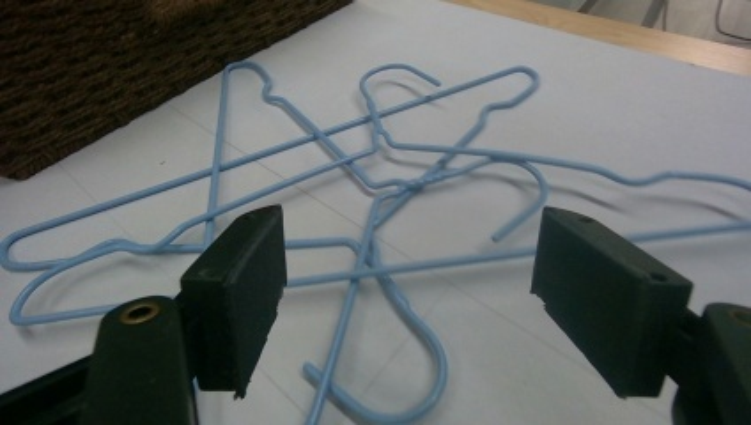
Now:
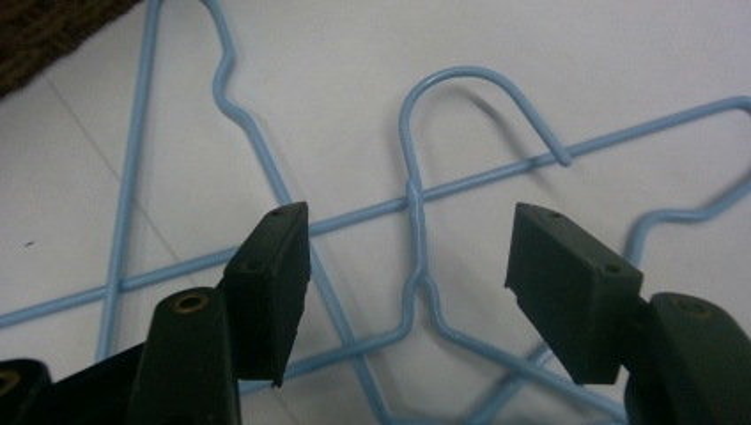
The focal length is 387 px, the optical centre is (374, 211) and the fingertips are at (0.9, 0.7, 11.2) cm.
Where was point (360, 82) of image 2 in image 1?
[337, 83]
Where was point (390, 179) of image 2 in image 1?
[358, 113]
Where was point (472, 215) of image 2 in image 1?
[402, 119]
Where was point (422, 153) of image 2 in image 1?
[373, 101]
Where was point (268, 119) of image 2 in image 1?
[292, 101]
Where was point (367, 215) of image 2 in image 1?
[349, 125]
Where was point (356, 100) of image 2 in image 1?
[336, 89]
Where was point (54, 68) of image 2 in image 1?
[172, 100]
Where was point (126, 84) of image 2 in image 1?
[214, 100]
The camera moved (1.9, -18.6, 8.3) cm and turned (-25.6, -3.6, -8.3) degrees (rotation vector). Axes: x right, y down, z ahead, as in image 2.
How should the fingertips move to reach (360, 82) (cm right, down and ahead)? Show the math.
In image 1: (337, 83)
Lens distortion: small
Without the rotation = (337, 83) rotated by (25.6, 3.6, 8.3) degrees = (394, -164)
Parallax in y = -164 - 82 = -246 px
Pixels from centre = -164 - 211 = -375 px
Depth = (focal length · move down - pixels from centre · move ahead) / parallax = (387 · (-18.6) - (-375) · 8.3) / (-246) = (-7198.2 - (-3112.5)) / (-246) = -4085.7 / (-246) = 16.6 cm
Right of the camera = (x - centre x) · depth / focal length = (360 - 374) · 16.6 / 387 = -0.6 cm
Down from the camera = (y - centre y) · depth / focal length = (82 - 211) · 16.6 / 387 = -5.5 cm
From the fingertips = (right, down, depth) - fingertips = (-0.6, -5.5, 16.6) - (0.9, 0.7, 11.2) = (-1.5, -6.2, 5.4) cm
Between the fingers? no
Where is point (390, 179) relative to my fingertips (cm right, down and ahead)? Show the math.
In image 1: (358, 113)
Lens distortion: small
Without the rotation = (358, 113) rotated by (25.6, 3.6, 8.3) degrees = (415, -111)
Parallax in y = -111 - 179 = -290 px
Pixels from centre = -111 - 211 = -322 px
Depth = (focal length · move down - pixels from centre · move ahead) / parallax = (387 · (-18.6) - (-322) · 8.3) / (-290) = (-7198.2 - (-2672.6)) / (-290) = -4525.6 / (-290) = 15.6 cm
Right of the camera = (x - centre x) · depth / focal length = (390 - 374) · 15.6 / 387 = 0.6 cm
Down from the camera = (y - centre y) · depth / focal length = (179 - 211) · 15.6 / 387 = -1.3 cm
From the fingertips = (right, down, depth) - fingertips = (0.6, -1.3, 15.6) - (0.9, 0.7, 11.2) = (-0.3, -2.0, 4.4) cm
Between the fingers? no
